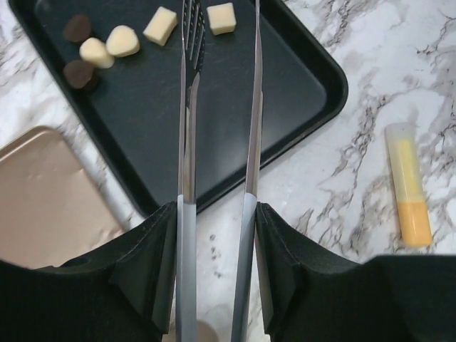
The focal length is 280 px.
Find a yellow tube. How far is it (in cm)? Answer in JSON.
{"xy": [412, 208], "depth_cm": 25.3}
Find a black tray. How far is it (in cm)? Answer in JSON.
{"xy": [129, 115], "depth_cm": 30.2}
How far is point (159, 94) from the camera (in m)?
0.304
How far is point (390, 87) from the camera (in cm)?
29.0
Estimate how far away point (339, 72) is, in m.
0.271
